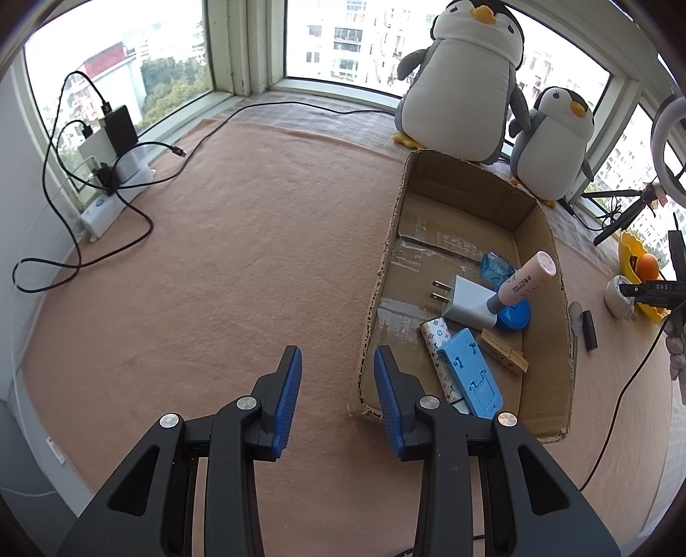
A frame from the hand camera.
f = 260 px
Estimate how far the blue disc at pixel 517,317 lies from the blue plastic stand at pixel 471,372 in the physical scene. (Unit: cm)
8.5 cm.

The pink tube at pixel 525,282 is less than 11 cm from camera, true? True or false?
False.

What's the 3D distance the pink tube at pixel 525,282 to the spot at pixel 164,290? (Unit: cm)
30.1 cm.

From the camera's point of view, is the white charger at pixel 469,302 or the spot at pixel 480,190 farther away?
The spot at pixel 480,190.

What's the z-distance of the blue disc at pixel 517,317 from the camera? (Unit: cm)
20.7 cm.

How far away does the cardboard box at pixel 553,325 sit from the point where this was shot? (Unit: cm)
17.4 cm.

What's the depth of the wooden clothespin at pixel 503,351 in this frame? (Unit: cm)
18.7 cm.

